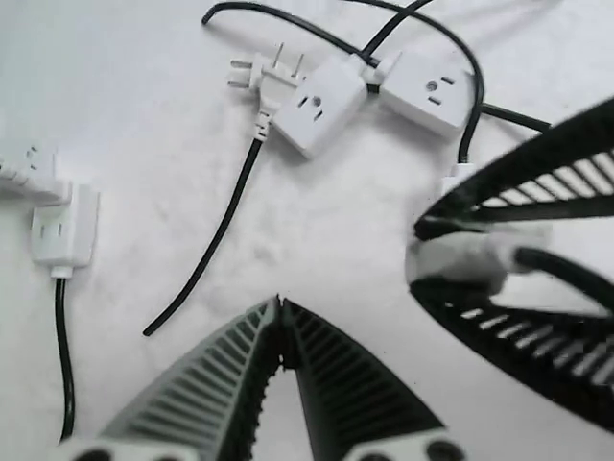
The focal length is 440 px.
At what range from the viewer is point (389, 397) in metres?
0.091

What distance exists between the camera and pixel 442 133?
0.714 ft

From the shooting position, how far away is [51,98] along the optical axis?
0.264 metres

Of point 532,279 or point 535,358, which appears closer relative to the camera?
point 535,358

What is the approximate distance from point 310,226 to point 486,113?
10.3 cm

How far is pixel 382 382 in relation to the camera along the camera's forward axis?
0.312 ft

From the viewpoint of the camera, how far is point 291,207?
0.755 ft

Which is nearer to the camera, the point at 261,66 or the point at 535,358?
the point at 535,358

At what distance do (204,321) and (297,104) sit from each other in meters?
0.122

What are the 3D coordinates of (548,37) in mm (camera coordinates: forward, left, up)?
(217, -124, 93)

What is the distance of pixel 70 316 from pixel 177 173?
0.331ft

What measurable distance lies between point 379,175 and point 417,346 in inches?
3.40

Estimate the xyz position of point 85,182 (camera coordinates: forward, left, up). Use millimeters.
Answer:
(253, 123, 25)

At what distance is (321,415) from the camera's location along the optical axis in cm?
9.0

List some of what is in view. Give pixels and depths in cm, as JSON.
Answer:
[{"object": "loose plug", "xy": [264, 72], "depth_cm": 21.8}, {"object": "white table", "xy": [143, 107], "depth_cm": 25.2}]

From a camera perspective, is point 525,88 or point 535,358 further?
point 525,88

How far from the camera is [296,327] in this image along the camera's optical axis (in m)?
0.117

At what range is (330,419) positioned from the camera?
3.45 inches
